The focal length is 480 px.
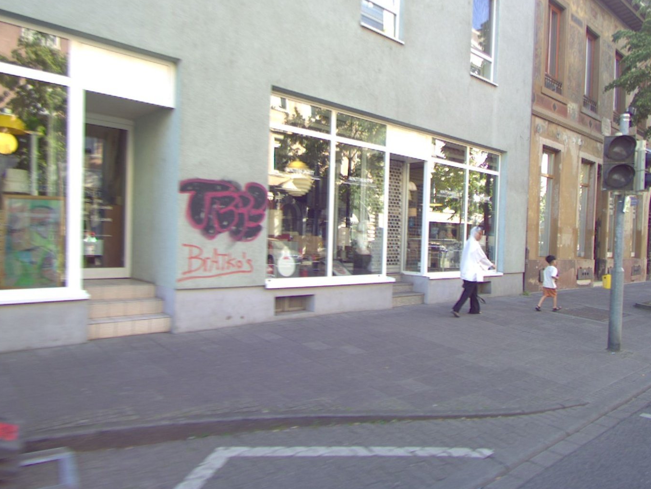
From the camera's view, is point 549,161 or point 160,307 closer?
point 160,307

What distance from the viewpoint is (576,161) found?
1394cm

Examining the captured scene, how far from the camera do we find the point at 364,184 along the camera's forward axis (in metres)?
9.03

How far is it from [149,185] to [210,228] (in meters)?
1.20

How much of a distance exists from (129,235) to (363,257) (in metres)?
3.93

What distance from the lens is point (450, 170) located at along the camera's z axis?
13117mm

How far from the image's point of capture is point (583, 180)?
14.3 m

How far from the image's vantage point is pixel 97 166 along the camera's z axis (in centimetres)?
862

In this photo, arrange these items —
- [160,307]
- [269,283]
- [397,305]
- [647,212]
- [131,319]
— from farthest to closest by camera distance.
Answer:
[647,212], [397,305], [269,283], [160,307], [131,319]

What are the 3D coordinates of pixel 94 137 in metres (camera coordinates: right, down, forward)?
(-4.22, -1.87, 8.64)

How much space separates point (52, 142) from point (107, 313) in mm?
8068

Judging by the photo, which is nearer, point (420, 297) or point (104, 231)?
point (104, 231)

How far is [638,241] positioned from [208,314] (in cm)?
1820

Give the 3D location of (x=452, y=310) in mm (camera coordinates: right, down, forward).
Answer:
(2233, 1123, 8442)

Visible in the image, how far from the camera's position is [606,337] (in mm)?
7414

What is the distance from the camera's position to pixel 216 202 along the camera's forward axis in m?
6.19

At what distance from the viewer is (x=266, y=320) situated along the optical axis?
22.3 feet

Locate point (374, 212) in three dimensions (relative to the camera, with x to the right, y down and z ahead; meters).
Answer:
(1.08, -0.68, 10.56)

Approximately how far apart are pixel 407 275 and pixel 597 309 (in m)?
3.96

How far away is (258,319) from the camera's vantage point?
673cm

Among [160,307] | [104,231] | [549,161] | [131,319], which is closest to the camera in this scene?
[131,319]

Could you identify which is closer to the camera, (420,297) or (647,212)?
(420,297)

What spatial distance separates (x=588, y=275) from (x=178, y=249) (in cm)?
1316
